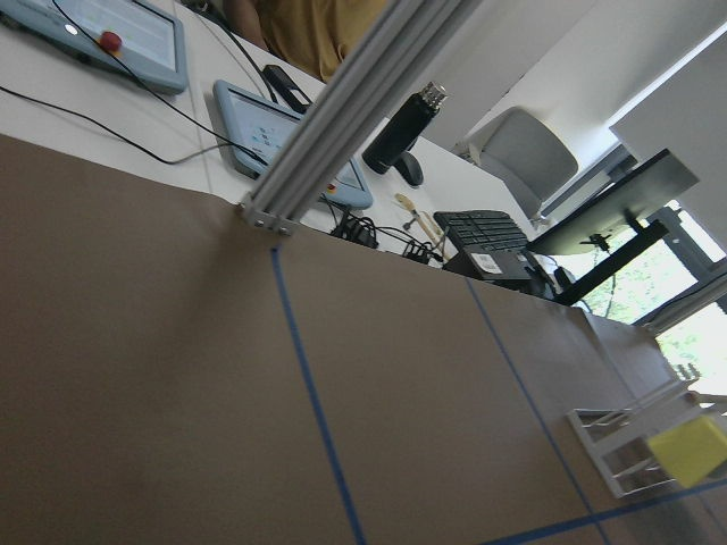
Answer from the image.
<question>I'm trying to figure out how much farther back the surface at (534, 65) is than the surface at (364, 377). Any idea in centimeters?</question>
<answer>Approximately 165.7 cm.</answer>
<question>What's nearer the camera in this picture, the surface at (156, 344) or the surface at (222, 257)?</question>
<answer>The surface at (156, 344).</answer>
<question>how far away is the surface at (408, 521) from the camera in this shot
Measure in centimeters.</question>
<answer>Approximately 48.4 cm.</answer>
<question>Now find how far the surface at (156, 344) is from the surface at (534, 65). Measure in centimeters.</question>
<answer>Approximately 221.6 cm.</answer>
